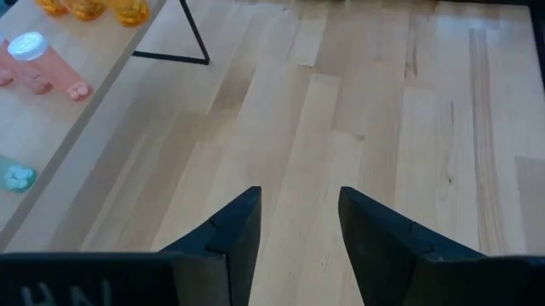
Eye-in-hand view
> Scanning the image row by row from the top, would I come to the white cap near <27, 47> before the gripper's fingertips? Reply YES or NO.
YES
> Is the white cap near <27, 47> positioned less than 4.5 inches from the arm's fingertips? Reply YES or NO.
NO
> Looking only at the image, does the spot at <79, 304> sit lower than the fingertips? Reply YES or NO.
YES
